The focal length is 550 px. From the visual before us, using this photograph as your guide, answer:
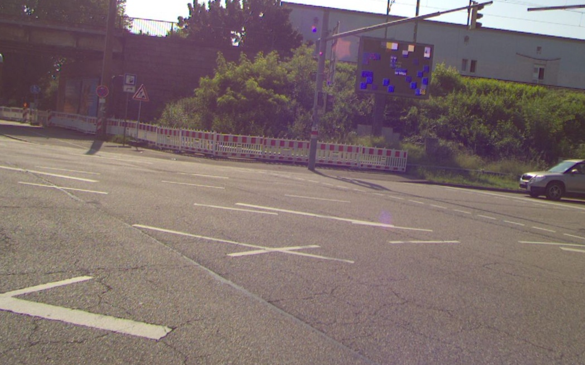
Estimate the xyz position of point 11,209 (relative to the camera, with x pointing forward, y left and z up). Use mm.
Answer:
(7668, 3680, -324)

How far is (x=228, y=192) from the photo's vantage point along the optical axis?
40.7 ft

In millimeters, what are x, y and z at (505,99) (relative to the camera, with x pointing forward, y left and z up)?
(31619, -12719, 4746)

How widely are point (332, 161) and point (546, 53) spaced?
48.4 m

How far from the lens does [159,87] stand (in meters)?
35.5

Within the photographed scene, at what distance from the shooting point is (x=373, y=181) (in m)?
20.5

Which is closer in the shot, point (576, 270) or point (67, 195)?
point (576, 270)

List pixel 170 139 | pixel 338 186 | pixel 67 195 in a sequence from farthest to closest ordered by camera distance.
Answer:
pixel 170 139 > pixel 338 186 > pixel 67 195

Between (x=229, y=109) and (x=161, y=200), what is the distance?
19.1 meters

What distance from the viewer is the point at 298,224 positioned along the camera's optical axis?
9.25 meters

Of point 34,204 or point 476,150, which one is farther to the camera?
point 476,150

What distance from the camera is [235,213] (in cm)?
955

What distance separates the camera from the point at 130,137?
29.5 metres

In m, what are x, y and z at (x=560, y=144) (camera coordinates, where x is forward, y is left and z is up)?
(28.22, -14.34, 1.93)

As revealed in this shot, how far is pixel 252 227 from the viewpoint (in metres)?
8.35

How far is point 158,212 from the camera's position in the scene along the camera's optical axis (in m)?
8.76

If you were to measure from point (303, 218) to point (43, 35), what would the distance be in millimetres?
32141

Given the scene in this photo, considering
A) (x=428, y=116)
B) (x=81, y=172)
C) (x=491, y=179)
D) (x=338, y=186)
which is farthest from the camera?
(x=428, y=116)

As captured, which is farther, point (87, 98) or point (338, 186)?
point (87, 98)

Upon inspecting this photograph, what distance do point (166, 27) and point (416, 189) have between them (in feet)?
74.8

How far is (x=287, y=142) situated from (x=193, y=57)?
45.0 ft

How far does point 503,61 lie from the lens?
61.8 meters

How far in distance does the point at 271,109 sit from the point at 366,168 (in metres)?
6.75
